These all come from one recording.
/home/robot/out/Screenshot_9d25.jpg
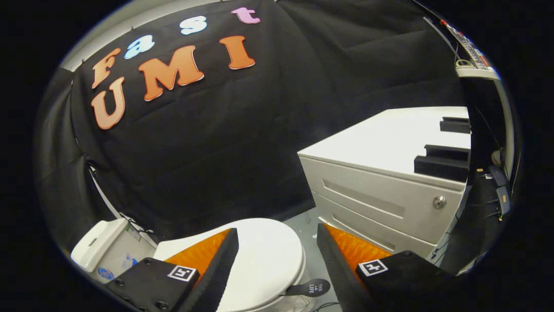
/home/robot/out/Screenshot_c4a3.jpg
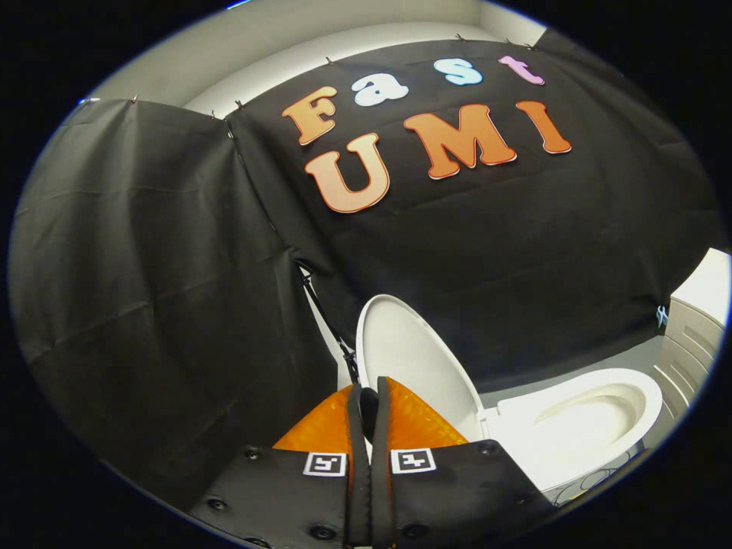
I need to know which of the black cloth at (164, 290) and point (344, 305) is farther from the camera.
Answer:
Point (344, 305).
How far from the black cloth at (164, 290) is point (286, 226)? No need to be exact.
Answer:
64 centimetres.
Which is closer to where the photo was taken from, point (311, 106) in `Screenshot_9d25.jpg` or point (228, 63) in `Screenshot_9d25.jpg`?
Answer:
Point (228, 63) in `Screenshot_9d25.jpg`.
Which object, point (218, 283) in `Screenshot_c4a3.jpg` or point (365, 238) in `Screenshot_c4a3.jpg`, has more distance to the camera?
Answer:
Point (365, 238) in `Screenshot_c4a3.jpg`.
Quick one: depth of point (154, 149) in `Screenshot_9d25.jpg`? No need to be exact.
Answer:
82 centimetres.
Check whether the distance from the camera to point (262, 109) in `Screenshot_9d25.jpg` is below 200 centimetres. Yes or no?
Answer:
Yes.
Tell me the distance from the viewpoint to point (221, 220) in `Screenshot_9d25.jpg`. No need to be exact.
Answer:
109 centimetres.
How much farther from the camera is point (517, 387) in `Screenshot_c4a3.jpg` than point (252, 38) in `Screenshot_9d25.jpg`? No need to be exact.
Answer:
24 centimetres.
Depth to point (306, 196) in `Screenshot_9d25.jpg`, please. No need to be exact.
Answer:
122 centimetres.
